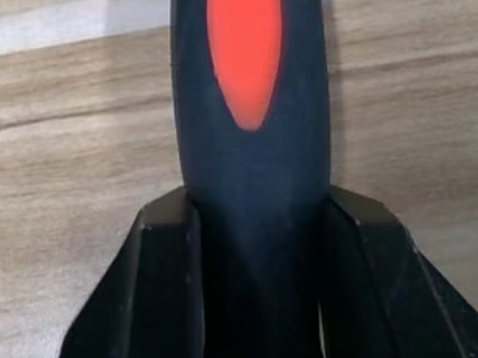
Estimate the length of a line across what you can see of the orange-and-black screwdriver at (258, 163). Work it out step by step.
Physical size: about 2.3 cm
Endpoints: (182, 168), (331, 159)
Apparent size = sqrt((331 - 182)^2 + (168 - 159)^2) = 149 px
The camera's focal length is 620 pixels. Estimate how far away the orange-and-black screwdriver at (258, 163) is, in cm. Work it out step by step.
Distance from the camera = focal length * physical size / apparent size = 620 * 2.3 / 149 = 9.6 cm
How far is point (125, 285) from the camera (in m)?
0.073
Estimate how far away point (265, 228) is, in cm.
8.9
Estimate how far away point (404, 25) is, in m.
0.125
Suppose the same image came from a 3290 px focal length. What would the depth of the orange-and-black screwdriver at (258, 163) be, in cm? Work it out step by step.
Distance from the camera = focal length * physical size / apparent size = 3290 * 2.3 / 149 = 50.8 cm
